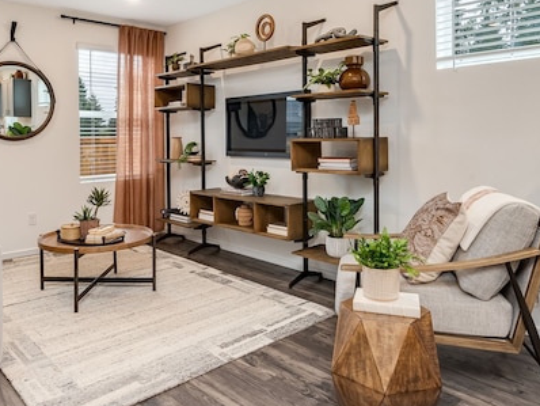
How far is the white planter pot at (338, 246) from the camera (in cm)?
335.9
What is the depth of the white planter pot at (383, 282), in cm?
191.7
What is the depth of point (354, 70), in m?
3.436
